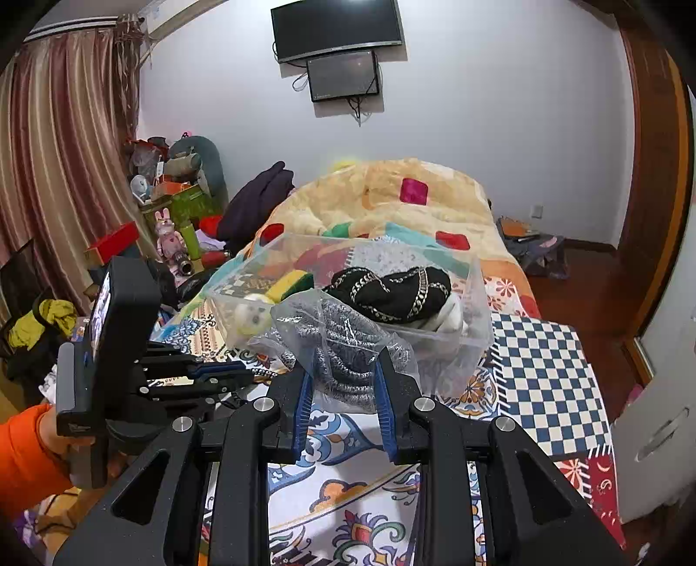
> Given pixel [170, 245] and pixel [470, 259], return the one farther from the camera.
Pixel [170, 245].
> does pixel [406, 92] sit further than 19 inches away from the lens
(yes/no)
Yes.
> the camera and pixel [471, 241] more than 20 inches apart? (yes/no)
Yes.
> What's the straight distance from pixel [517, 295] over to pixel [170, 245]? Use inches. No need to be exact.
50 inches.
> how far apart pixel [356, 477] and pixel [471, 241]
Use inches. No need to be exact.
24 inches.
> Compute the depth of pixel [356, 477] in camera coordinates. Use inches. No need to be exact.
6 inches.
